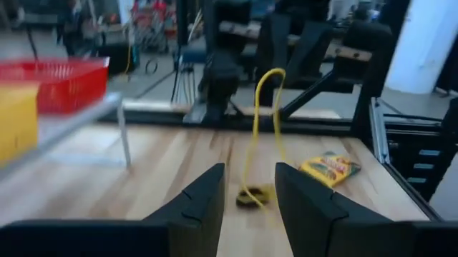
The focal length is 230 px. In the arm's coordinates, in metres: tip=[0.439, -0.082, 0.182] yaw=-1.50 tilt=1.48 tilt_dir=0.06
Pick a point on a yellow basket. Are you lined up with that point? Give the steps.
Yellow basket: at (18, 95)
Where the gripper would land, going straight down: below the picture
Gap right in the picture ≈ -0.207 m
Gap up in the picture ≈ 0.115 m
Picture right, in the arm's axes = (cos(yaw), sin(yaw)) = (cos(-1.50), sin(-1.50)) = (0.071, -0.997)
Picture up, in the arm's axes = (-sin(yaw), cos(yaw)) = (0.997, 0.071)
Move = gap right × picture right + gap up × picture up = -0.207 × (0.071, -0.997) + 0.115 × (0.997, 0.071) = (0.100, 0.215) m
Goal = tip + move = (0.439, -0.082) + (0.100, 0.215) = (0.539, 0.133) m
Distance to move = √(0.100² + 0.215²) = 0.237 m
Lined up (within 0.02 m)? 0.237 ≥ 0.02, so no
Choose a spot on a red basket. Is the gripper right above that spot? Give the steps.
Red basket: at (72, 79)
Where the gripper would land, going straight down: below the picture
Gap right in the picture ≈ -0.222 m
Gap up in the picture ≈ 0.218 m
Picture right, in the arm's axes = (cos(yaw), sin(yaw)) = (cos(-1.50), sin(-1.50)) = (0.071, -0.997)
Picture up, in the arm's axes = (-sin(yaw), cos(yaw)) = (0.997, 0.071)
Move = gap right × picture right + gap up × picture up = -0.222 × (0.071, -0.997) + 0.218 × (0.997, 0.071) = (0.202, 0.237) m
Goal = tip + move = (0.439, -0.082) + (0.202, 0.237) = (0.641, 0.155) m
Distance to move = √(0.202² + 0.237²) = 0.311 m
Lined up (within 0.02 m)? 0.311 ≥ 0.02, so no
